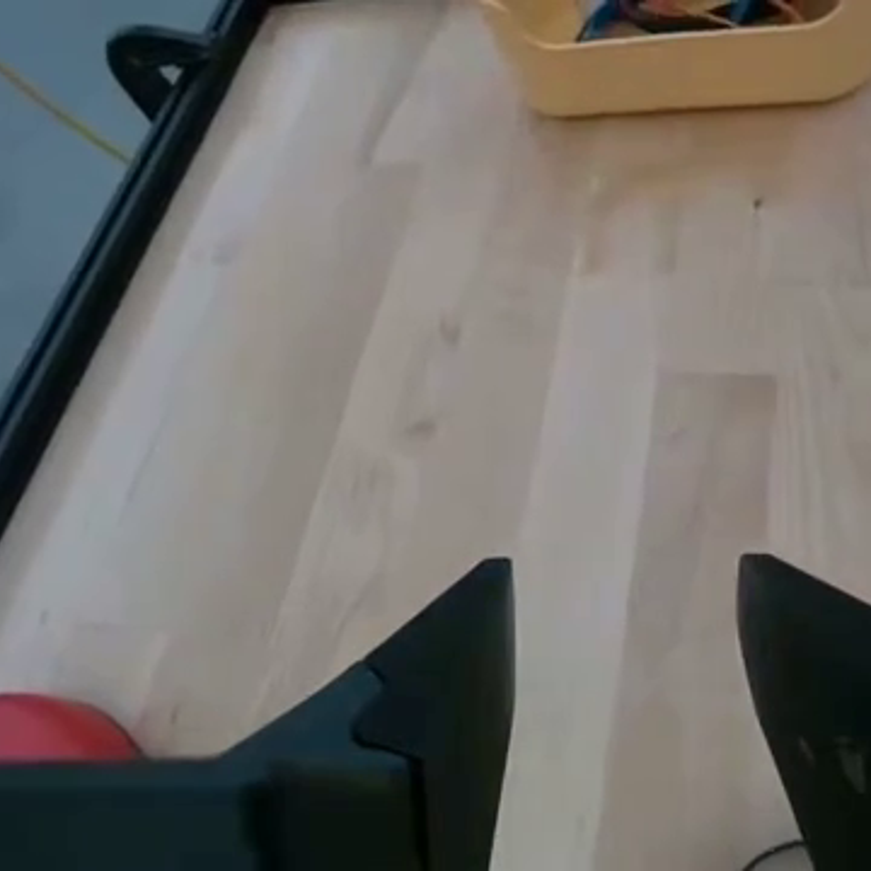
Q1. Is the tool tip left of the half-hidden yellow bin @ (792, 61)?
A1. yes

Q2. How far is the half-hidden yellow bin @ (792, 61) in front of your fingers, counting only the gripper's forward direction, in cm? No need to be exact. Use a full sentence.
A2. The approach depth from the fingertips to the half-hidden yellow bin @ (792, 61) is about 29 centimetres.

